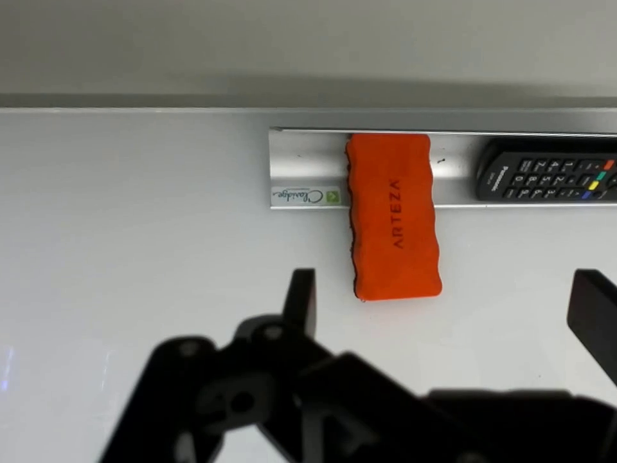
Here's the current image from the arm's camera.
Prompt: What is the distance between the camera and point (349, 125)?
[1] 15.3 inches
[2] 7.1 inches
Response: [1] 15.3 inches

Prompt: Guess how far point (6, 148) is from the lens.
[1] 51.1 inches
[2] 14.4 inches
[3] 96.2 inches
[4] 27.1 inches
Response: [2] 14.4 inches

Prompt: Please tell me the depth of point (558, 346) as seen from the camera.
[1] 20.5 inches
[2] 5.9 inches
[3] 13.5 inches
[4] 8.9 inches
Response: [3] 13.5 inches

Prompt: Where along the depth axis is point (72, 249), counting from the camera?
[1] 13.8 inches
[2] 4.0 inches
[3] 7.4 inches
Response: [1] 13.8 inches

Prompt: What's the depth to point (74, 346)?
[1] 13.4 inches
[2] 7.1 inches
Response: [1] 13.4 inches

Prompt: Report the depth value at point (303, 276).
[1] 5.8 inches
[2] 11.2 inches
Response: [1] 5.8 inches

Prompt: How far away from the viewer does point (305, 429) sit?
[1] 1.2 inches
[2] 2.1 inches
[3] 3.9 inches
Response: [3] 3.9 inches

Prompt: What distance separates point (349, 125) from point (74, 346)?
[1] 7.1 inches
[2] 10.2 inches
Response: [2] 10.2 inches

